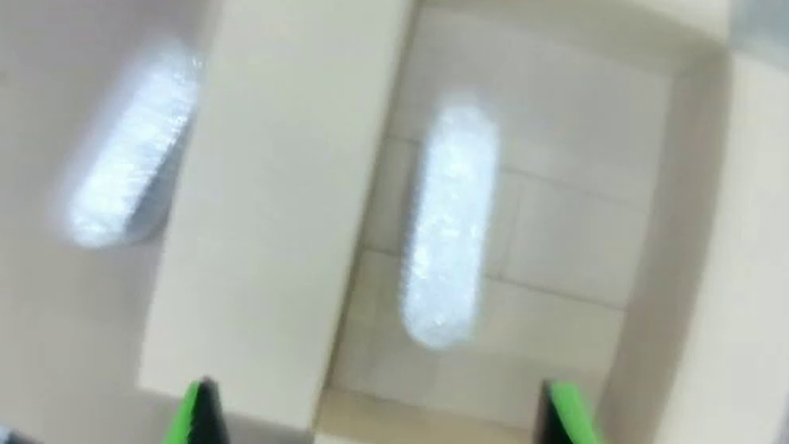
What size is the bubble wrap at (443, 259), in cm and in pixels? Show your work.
True size ≈ 17.5 cm
Edges: (432, 347), (465, 102)
Size in pixels = √((465 - 432)² + (347 - 102)²) = 247 px
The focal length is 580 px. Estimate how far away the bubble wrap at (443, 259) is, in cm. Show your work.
Distance = focal length × true size / size in pixels = 580 × 17.5 / 247 = 41.1 cm
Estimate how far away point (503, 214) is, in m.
0.470
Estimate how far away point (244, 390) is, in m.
0.374
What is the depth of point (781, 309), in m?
0.358
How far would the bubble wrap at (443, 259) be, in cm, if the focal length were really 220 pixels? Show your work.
Distance = focal length × true size / size in pixels = 220 × 17.5 / 247 = 15.6 cm
